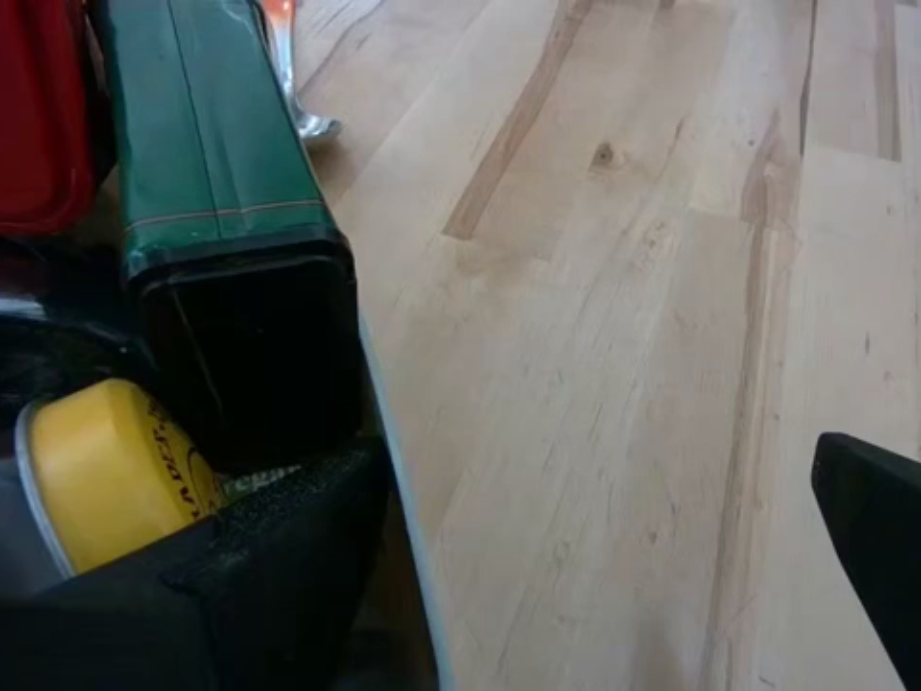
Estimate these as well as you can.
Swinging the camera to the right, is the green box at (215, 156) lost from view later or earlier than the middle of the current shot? Earlier
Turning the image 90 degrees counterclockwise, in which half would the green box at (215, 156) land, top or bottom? Bottom
